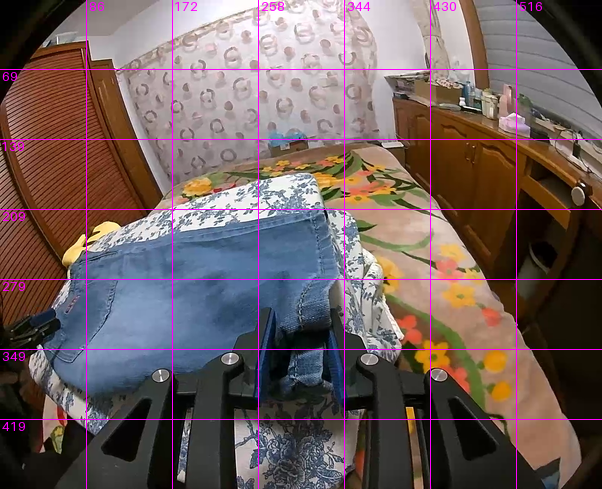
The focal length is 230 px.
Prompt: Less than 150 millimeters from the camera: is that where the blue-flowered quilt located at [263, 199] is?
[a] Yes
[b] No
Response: b

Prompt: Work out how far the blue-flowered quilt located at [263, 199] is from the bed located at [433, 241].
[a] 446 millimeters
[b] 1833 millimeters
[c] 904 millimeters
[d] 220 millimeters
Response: a

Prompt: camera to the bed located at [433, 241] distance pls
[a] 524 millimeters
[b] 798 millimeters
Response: a

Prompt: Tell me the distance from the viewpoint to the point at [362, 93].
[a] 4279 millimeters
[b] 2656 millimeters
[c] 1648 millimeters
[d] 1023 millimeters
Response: c

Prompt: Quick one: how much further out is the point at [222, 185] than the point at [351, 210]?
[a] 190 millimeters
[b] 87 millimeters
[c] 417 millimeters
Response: c

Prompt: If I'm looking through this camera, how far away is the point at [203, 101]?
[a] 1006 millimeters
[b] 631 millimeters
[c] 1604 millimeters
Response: c

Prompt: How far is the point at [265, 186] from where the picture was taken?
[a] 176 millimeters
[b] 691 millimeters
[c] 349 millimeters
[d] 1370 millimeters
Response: c

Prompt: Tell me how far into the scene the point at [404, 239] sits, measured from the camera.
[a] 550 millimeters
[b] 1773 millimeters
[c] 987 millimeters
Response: a

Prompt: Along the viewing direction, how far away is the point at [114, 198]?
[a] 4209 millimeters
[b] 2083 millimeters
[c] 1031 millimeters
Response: c

